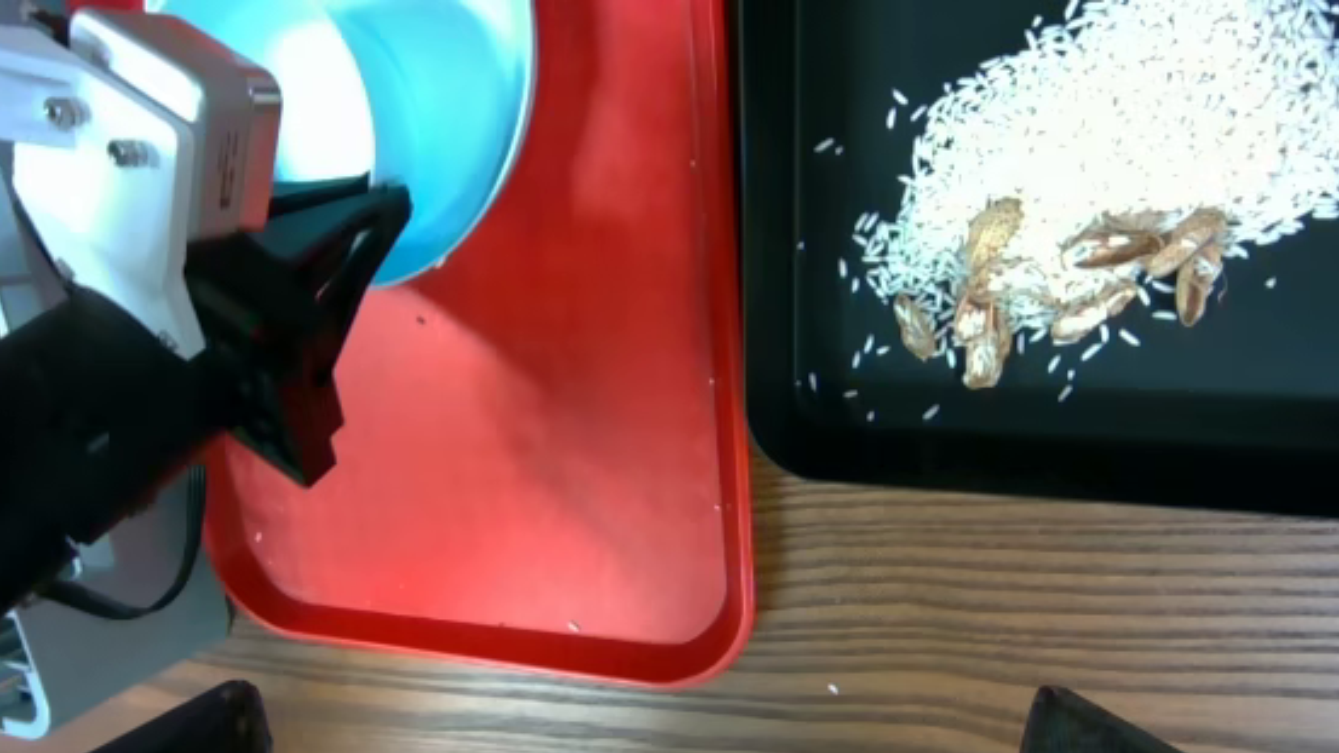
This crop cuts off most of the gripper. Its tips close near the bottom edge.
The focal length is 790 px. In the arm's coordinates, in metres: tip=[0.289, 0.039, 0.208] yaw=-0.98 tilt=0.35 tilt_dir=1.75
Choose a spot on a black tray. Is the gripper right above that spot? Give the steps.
Black tray: pixel (1257, 412)
Going straight down, the gripper lands at: (833, 372)
Offset right in the picture: about 0.135 m
Offset up in the picture: about -0.002 m
Picture right, in the arm's axes = (cos(yaw), sin(yaw)) = (cos(-0.98), sin(-0.98)) = (0.557, -0.830)
Picture up, in the arm's axes = (-sin(yaw), cos(yaw)) = (0.830, 0.557)
Move = offset right * picture right + offset up * picture up = 0.135 * (0.557, -0.830) + (-0.002) * (0.830, 0.557) = (0.074, -0.113) m
Target = tip + move = (0.289, 0.039) + (0.074, -0.113) = (0.363, -0.074) m
Length of the move = sqrt(0.074^2 + (-0.113)^2) = 0.135 m
Lined up (within 0.02 m)? 0.135 >= 0.02, so no
